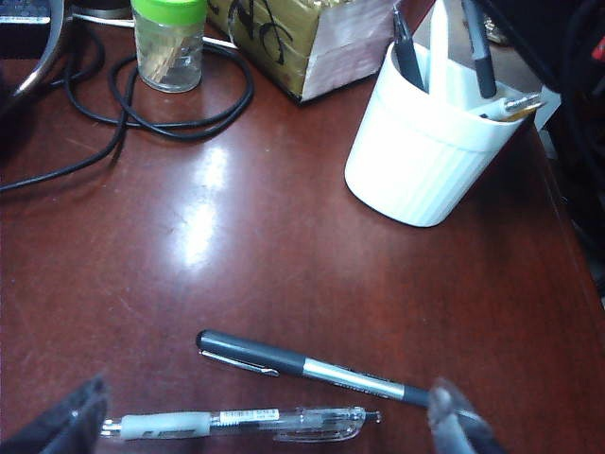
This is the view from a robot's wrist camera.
Find the distance between pixel (43, 174) and the camera.
Close to 264mm.
Give the depth of pixel (471, 401) relative to the camera.
The camera is 246mm from pixel (471, 401).
I'd like the distance from the camera to pixel (177, 376).
Approximately 224mm.
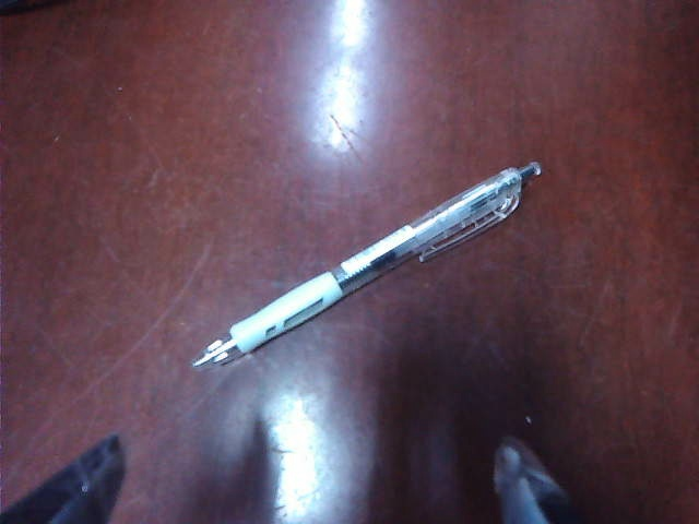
Find the distance between pixel (85, 307) and the camera.
Close to 186mm.
Give the depth of pixel (201, 455) relative to the camera.
The camera is 168mm from pixel (201, 455).
I'd like the distance from the camera to pixel (541, 323).
Approximately 175mm.
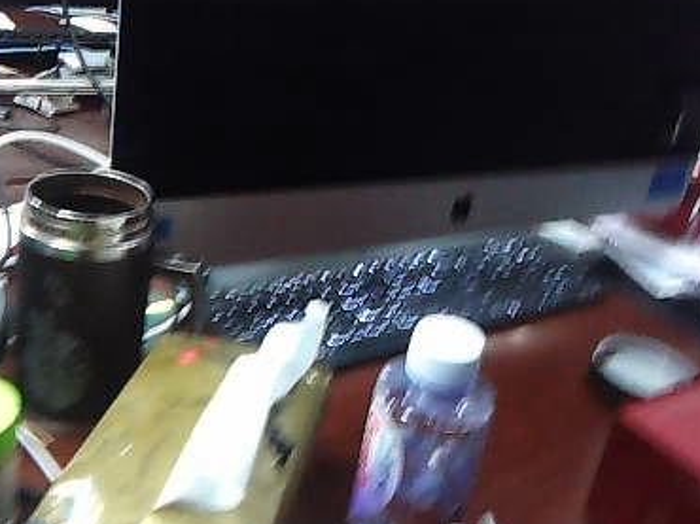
Find the distance between pixel (634, 477) and the camera.
Close to 528mm.
Give the depth of pixel (362, 388) relative to the camera.
The camera is 669mm from pixel (362, 388).
I'd like the distance from the camera to pixel (110, 267).
Approximately 515mm.
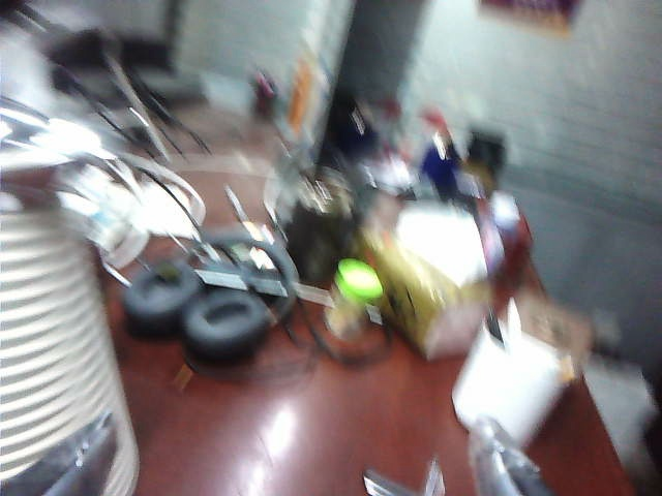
Find the distance between pixel (54, 441) and the camera.
Close to 264mm.
Give the depth of pixel (449, 189) relative to the camera.
The camera is 1285mm from pixel (449, 189).
I'd like the distance from the camera to pixel (41, 171).
Approximately 229mm.
